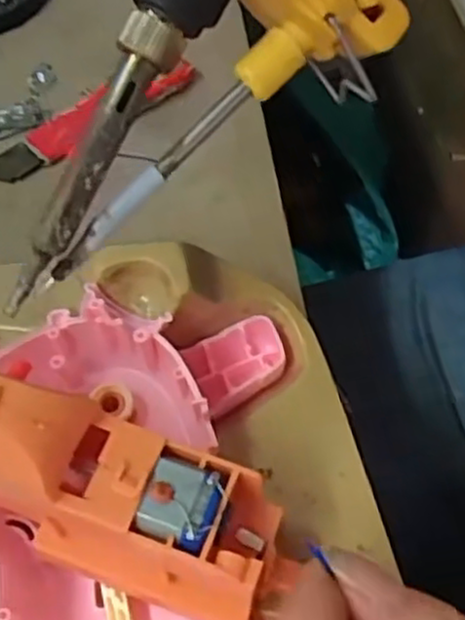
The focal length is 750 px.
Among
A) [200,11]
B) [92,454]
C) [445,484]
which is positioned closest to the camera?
[200,11]

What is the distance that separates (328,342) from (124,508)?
0.713 ft

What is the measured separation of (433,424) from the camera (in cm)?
34.7

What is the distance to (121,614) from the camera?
19.3 cm

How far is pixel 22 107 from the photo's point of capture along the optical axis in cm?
34.0

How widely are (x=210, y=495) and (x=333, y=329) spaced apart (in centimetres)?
21.5

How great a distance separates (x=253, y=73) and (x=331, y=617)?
110mm

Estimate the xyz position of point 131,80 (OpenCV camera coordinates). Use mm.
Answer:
(-20, -46, 149)

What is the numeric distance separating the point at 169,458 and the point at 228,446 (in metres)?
0.05

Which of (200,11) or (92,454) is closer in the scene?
(200,11)

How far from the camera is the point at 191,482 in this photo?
0.17 metres

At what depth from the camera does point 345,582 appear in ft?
0.51

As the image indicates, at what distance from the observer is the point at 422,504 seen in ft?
1.10

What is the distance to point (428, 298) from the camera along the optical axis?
379 millimetres

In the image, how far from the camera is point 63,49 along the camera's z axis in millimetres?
366

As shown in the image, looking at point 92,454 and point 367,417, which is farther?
point 367,417

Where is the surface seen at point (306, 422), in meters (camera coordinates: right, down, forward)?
(0.022, 0.033, 0.222)

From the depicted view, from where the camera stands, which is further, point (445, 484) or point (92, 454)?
point (445, 484)

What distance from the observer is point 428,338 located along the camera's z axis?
1.187ft

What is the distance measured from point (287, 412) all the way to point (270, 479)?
20mm

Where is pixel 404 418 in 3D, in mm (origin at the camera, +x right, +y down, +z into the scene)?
(79, 50, 350)

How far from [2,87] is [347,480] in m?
0.25

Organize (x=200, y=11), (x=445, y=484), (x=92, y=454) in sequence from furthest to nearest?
(x=445, y=484), (x=92, y=454), (x=200, y=11)
